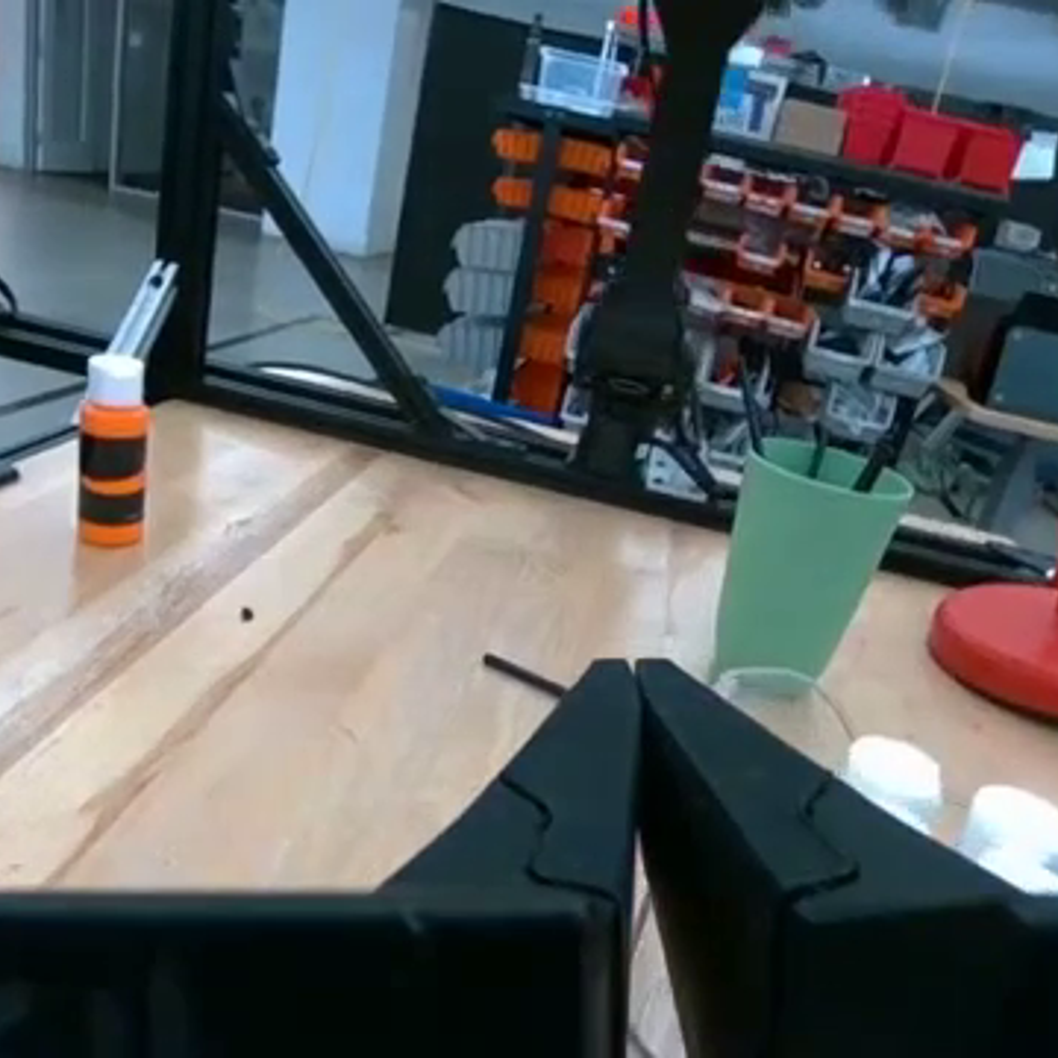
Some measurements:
Query: Jaw opening for the cup at column 809, row 539? (in inches)
Result: About 2.9 in.
Query: The cup at column 809, row 539, length end to end? (in inches)
Result: About 4.9 in.
Query: Estimate how far the small orange white-capped paint bottle at column 110, row 504 lies from the cup at column 809, row 539 in the physical scene. (in inches)
Result: About 14.4 in.
